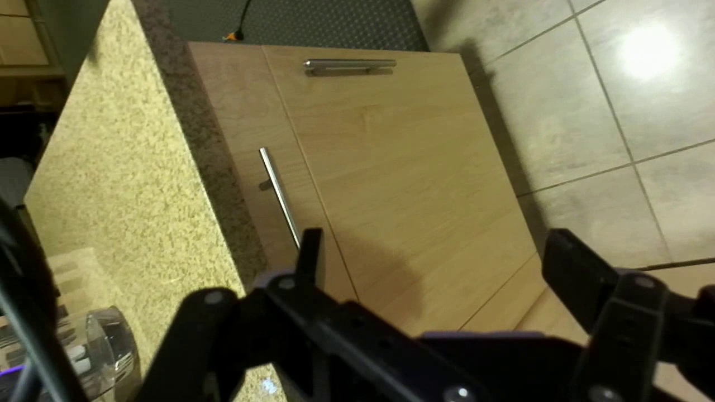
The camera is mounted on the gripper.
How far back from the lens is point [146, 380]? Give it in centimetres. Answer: About 8.1 centimeters.
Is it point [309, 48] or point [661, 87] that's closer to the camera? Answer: Closer: point [309, 48]
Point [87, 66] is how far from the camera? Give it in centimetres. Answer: Around 51.9 centimeters.
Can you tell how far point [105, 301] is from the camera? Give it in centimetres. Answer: The depth is 73.2 centimeters.
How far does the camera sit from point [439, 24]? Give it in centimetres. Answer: 112.8 centimeters, roughly.
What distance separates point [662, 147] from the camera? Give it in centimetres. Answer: That's 85.4 centimeters.
